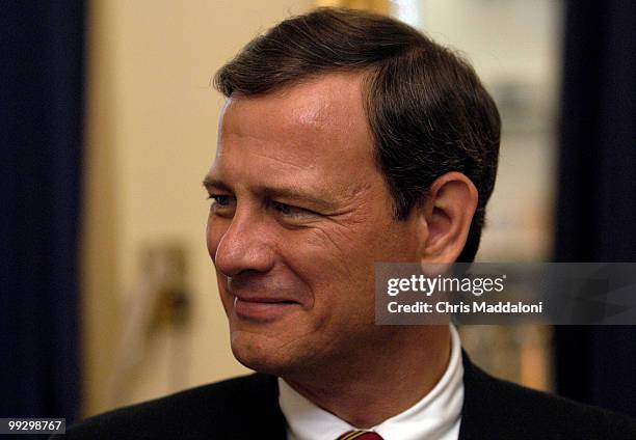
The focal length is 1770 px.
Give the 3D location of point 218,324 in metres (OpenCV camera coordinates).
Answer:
(-0.31, 0.33, 5.59)

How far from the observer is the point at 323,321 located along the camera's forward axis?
104 inches

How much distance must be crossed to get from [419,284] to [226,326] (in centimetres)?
272

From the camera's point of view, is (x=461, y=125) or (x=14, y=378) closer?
(x=461, y=125)

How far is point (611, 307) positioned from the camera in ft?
12.6

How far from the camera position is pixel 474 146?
2998 mm

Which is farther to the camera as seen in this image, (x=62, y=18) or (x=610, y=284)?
(x=62, y=18)

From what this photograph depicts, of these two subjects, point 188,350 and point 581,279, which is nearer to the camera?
point 581,279

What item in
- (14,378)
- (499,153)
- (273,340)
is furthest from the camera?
(14,378)

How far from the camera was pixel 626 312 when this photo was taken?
12.7ft

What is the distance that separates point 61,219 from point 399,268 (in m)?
2.02

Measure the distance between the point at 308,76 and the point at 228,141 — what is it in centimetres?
16

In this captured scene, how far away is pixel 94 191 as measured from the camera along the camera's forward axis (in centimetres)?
525

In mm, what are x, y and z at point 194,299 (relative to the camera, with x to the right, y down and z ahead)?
(-389, 251, 5586)

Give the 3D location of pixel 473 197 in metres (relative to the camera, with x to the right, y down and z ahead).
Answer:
(0.26, -0.04, 2.93)

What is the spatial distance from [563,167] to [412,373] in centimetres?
177

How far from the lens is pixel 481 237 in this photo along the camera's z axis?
3.22 metres

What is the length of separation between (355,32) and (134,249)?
9.58 ft

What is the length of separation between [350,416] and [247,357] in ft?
1.03

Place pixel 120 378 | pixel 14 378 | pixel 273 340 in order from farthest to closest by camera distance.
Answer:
pixel 120 378
pixel 14 378
pixel 273 340

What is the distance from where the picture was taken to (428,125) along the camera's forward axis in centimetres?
287

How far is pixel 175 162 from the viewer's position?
561 centimetres

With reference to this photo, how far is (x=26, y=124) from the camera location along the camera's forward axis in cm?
461
